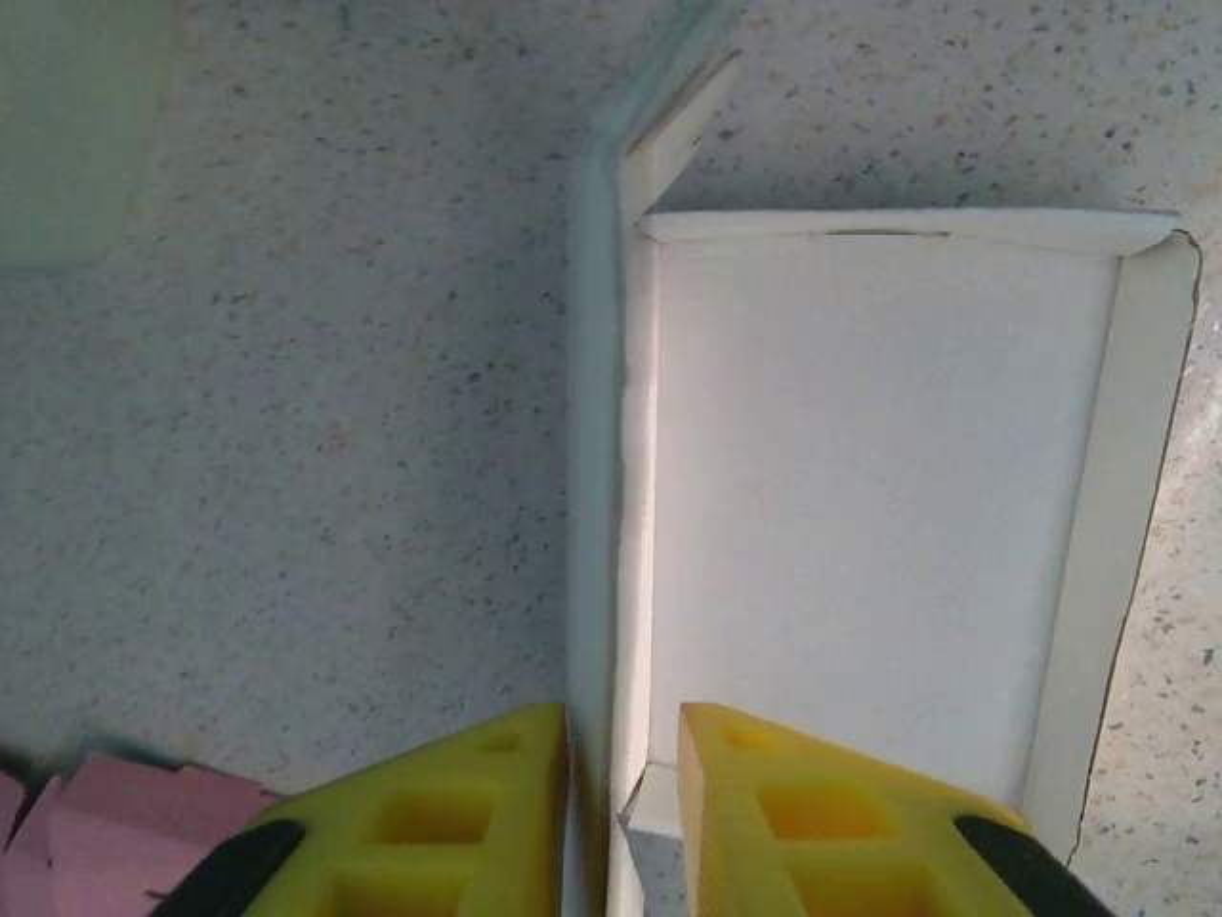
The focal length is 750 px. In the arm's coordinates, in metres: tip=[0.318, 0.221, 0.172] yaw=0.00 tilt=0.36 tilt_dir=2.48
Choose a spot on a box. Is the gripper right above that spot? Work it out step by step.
Box: at (867, 434)
Spot straight below the gripper: (761, 460)
Error right in the image ≈ 0.032 m
Error up in the image ≈ 0.010 m
Image right, in the arm's axes = (cos(yaw), sin(yaw)) = (cos(0.00), sin(0.00)) = (1.000, 0.000)
Image up, in the arm's axes = (-sin(yaw), cos(yaw)) = (0.000, 1.000)
Move = error right × image right + error up × image up = 0.032 × (1.000, 0.000) + 0.010 × (0.000, 1.000) = (0.032, 0.010) m
New position = tip + move = (0.318, 0.221) + (0.032, 0.010) = (0.350, 0.231) m
Length of the move = √(0.032² + 0.010²) = 0.034 m
Lined up (within 0.02 m)? 0.034 ≥ 0.02, so no
